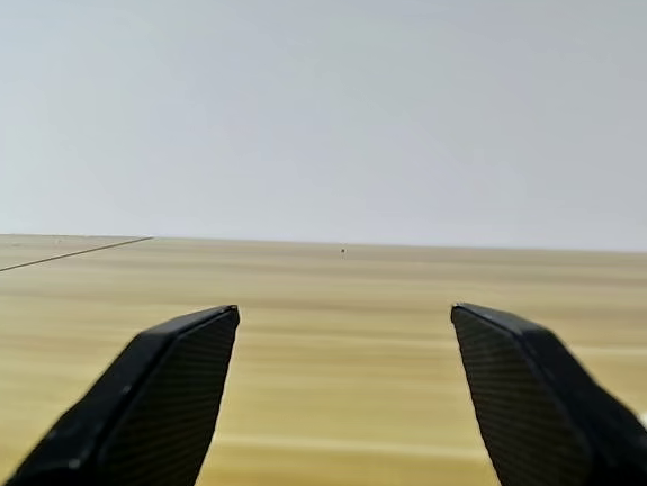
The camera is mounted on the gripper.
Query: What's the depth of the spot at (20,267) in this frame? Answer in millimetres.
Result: 468
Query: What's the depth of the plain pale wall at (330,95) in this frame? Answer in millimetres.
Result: 523
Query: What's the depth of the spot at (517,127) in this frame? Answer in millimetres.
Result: 514
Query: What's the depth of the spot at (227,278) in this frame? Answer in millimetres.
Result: 433
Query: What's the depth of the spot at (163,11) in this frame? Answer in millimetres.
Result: 522
